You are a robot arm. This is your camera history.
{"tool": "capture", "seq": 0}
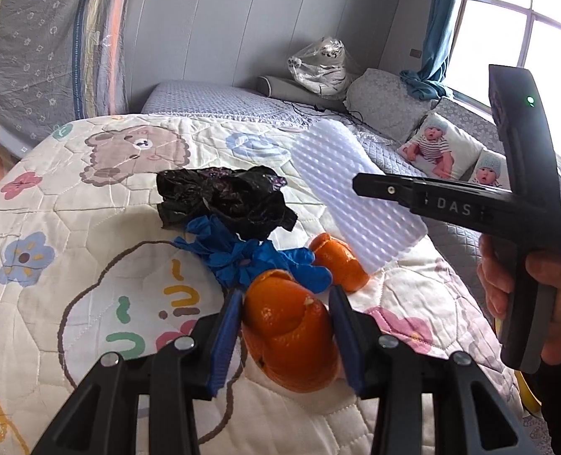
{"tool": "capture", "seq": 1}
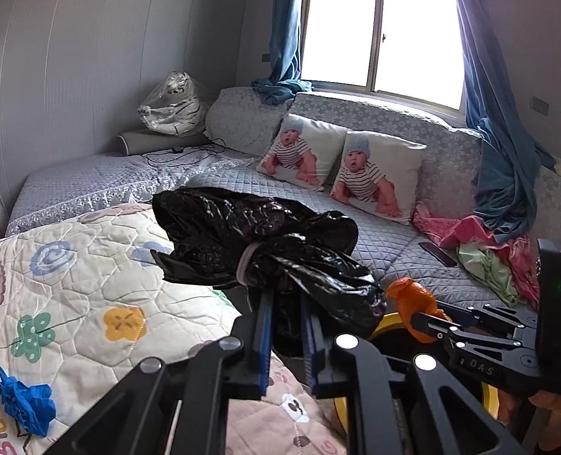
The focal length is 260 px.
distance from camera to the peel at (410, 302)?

22.2 centimeters

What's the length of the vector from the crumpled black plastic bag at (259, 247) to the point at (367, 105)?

136.9 centimeters

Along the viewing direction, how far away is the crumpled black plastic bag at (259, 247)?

11.5 centimeters

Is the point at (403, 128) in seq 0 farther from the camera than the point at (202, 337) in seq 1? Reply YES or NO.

YES

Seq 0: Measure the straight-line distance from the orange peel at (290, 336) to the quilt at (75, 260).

21.3 centimeters

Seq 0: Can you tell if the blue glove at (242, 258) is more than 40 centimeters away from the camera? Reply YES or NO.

NO

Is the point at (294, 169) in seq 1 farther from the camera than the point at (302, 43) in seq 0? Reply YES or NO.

NO

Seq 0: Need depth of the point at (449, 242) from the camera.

70.9 centimeters

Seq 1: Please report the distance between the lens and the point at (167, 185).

114.0 centimeters

